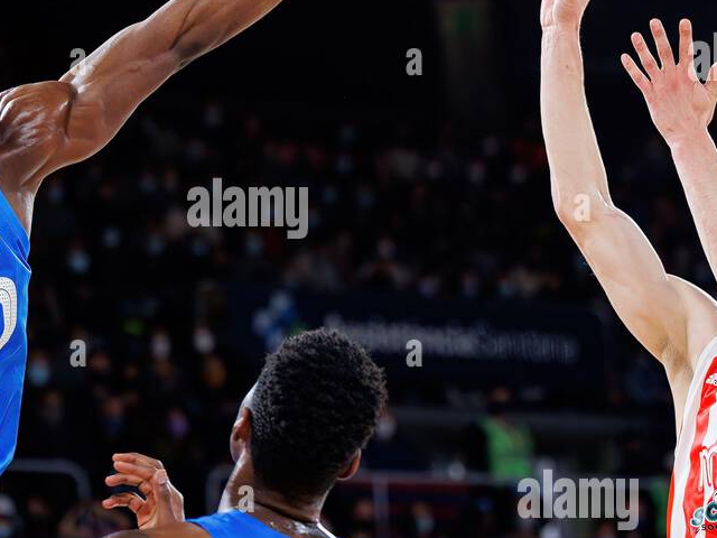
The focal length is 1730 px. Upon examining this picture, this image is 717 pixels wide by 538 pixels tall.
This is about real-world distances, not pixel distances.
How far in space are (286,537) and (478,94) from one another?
16650mm

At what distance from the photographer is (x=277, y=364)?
3006mm

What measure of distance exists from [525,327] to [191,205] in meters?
3.11

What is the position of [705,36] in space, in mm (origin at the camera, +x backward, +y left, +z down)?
(-18495, -3647, -2452)

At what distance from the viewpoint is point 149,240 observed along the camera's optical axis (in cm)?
1456

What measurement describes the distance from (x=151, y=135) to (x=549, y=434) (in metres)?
4.94

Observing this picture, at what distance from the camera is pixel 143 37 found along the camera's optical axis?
416cm

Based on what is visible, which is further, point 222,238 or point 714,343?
point 222,238

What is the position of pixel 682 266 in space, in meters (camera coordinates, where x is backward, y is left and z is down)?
(-16.38, -3.02, -0.03)

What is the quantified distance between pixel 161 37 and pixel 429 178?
13.3 m

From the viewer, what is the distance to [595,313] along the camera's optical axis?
50.7ft

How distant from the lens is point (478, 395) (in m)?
14.9

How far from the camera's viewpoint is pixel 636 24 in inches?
737

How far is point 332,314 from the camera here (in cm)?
1422

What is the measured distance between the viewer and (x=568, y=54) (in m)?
4.40

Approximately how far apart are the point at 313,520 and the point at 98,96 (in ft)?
4.64

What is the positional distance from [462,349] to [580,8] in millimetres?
10458

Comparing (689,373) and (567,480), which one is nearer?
(689,373)

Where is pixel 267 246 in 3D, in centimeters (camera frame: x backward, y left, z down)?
(-1564, 83, -21)

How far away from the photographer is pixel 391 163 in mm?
17521

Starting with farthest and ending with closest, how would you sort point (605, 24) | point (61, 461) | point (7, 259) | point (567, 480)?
point (605, 24), point (567, 480), point (61, 461), point (7, 259)

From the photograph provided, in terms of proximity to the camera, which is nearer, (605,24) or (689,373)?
(689,373)

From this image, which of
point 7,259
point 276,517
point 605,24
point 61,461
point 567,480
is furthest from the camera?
point 605,24
